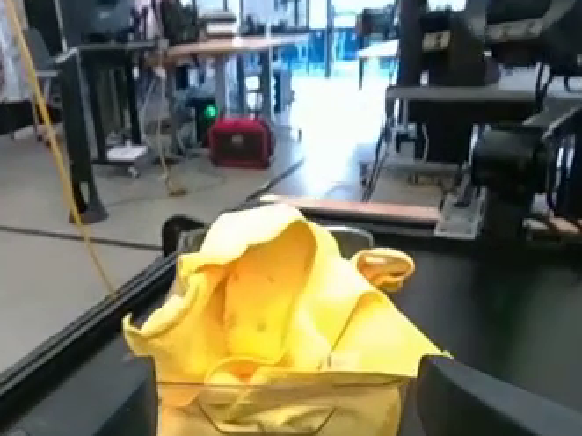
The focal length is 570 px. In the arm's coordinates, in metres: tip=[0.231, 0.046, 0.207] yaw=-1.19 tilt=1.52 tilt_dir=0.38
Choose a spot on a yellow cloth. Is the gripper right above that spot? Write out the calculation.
Yellow cloth: pixel (285, 347)
Going straight down, the gripper lands: below the image
Offset right in the image: about 0.014 m
Offset up in the image: about 0.185 m
Image right, in the arm's axes = (cos(yaw), sin(yaw)) = (cos(-1.19), sin(-1.19)) = (0.372, -0.928)
Image up, in the arm's axes = (-sin(yaw), cos(yaw)) = (0.928, 0.372)
Move = offset right * image right + offset up * image up = 0.014 * (0.372, -0.928) + 0.185 * (0.928, 0.372) = (0.177, 0.056) m
Target = tip + move = (0.231, 0.046) + (0.177, 0.056) = (0.408, 0.102) m
Length of the move = sqrt(0.177^2 + 0.056^2) = 0.186 m
Lined up (within 0.02 m)? 0.186 >= 0.02, so no
